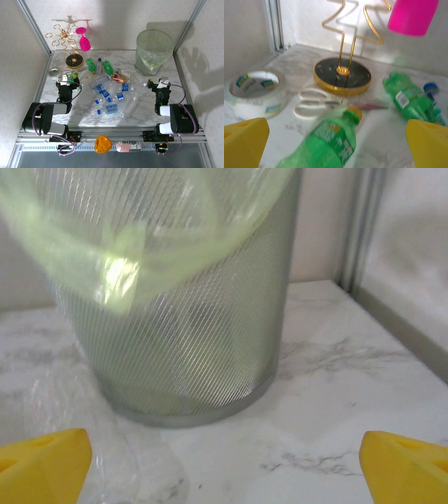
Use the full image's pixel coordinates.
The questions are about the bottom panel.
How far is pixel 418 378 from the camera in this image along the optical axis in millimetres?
287

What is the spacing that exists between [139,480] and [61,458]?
0.512 ft

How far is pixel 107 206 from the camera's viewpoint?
0.412ft

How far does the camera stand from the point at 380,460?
8.4cm

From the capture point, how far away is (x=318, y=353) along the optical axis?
331 mm

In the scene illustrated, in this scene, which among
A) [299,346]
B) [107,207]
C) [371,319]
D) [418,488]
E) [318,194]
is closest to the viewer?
[418,488]

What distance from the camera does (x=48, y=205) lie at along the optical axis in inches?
5.13

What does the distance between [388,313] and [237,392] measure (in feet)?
1.083

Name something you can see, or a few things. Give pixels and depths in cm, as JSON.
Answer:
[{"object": "bin", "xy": [197, 343], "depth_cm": 19.0}]

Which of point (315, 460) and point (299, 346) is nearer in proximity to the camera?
point (315, 460)

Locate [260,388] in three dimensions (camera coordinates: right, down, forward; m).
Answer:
(0.035, 0.048, 0.265)

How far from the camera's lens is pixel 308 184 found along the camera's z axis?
1.410 feet

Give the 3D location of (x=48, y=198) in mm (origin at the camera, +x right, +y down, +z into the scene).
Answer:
(-83, -66, 129)

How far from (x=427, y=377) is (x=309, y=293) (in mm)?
223

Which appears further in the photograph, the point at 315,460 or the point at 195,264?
the point at 315,460

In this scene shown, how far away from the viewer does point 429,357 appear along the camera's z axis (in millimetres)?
358

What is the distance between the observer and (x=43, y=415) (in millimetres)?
275
